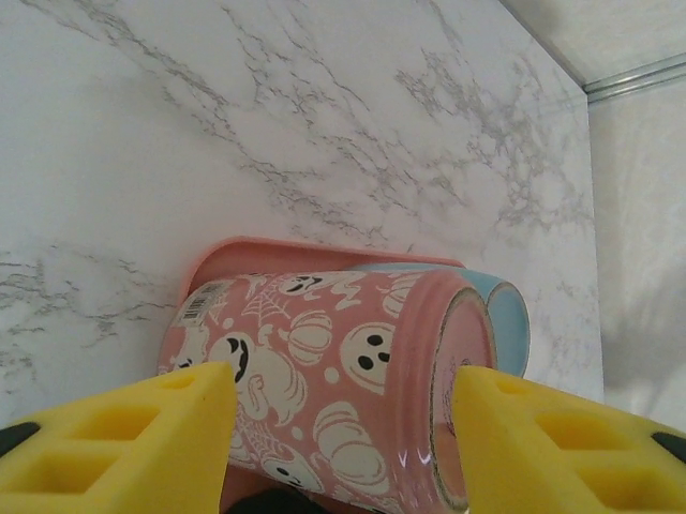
**Question:** Along the horizontal axis of the image, is the pink faceted mug near (344, 358) left or right of the pink tray near (237, 256)?
**Answer:** right

**Question:** How should the blue mug near (504, 300) be displaced, using the camera's left/right, up/down and forward/back directions, so that it sits where the pink tray near (237, 256) is?
**Answer:** left by 136 mm / up by 22 mm / forward by 8 mm

**Question:** Does sliding the pink faceted mug near (344, 358) across to the blue mug near (504, 300) bring it closer to the camera or take it farther from the camera?
**Answer:** farther

**Question:** For moving the pink faceted mug near (344, 358) to the pink tray near (237, 256), state the direction in the image: up or down.
**Answer:** up

